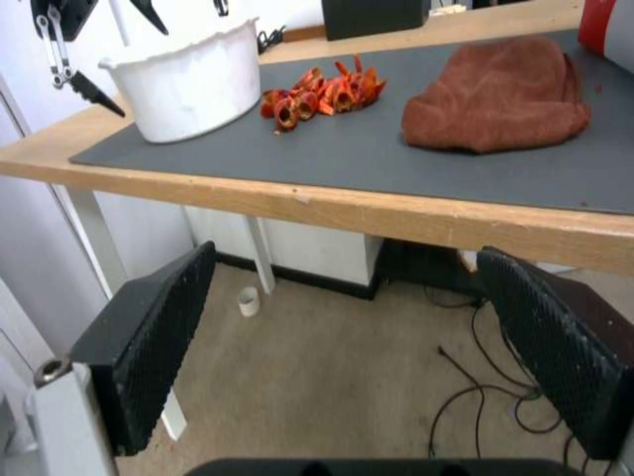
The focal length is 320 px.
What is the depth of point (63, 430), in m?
0.062
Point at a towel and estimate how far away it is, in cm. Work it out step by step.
Pixel: (496, 98)
Opposite edges: (405, 105), (579, 86)
Size in pixels = √((579 - 405)² + (105 - 86)²) = 175 px
Real size ≈ 16.6 cm
Depth = focal length · real size / size in pixels = 320 · 16.6 / 175 = 30.4 cm
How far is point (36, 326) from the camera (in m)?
1.085
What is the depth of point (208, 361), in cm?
122.6
